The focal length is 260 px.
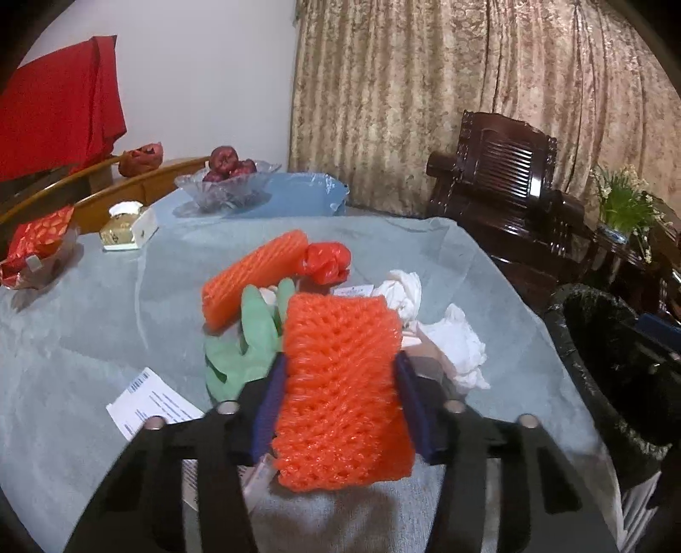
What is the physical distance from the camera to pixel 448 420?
6.8cm

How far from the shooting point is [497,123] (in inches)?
49.40

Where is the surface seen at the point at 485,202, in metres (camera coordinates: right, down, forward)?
(0.934, -0.566, 1.433)

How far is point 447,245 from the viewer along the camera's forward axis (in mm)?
375

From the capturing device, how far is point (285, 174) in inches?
35.23

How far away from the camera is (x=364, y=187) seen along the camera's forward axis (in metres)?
2.113

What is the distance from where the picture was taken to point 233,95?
142.2cm

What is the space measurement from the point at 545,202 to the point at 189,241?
1673mm

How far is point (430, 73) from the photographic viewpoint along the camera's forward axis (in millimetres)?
1366

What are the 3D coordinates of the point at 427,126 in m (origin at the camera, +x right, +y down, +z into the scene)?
(0.659, -1.247, 1.632)

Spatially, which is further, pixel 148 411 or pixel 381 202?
pixel 381 202

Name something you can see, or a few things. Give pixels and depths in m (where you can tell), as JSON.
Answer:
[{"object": "paper receipt", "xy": [147, 402], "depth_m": 0.132}, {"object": "glass fruit bowl", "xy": [227, 183]}, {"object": "small white box", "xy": [127, 225], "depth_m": 0.357}, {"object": "red packet", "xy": [36, 246]}, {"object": "green glove", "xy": [251, 340], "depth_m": 0.177}, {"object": "orange foam net", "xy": [342, 383]}]

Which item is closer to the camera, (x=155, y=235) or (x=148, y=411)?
(x=148, y=411)

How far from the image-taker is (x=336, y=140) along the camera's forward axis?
6.540ft

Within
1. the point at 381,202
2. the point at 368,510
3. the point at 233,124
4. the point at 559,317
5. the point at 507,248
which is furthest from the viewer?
the point at 381,202

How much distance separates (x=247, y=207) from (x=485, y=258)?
1.659 feet

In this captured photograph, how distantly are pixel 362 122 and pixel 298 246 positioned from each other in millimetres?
2052

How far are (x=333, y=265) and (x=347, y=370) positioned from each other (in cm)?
17.7
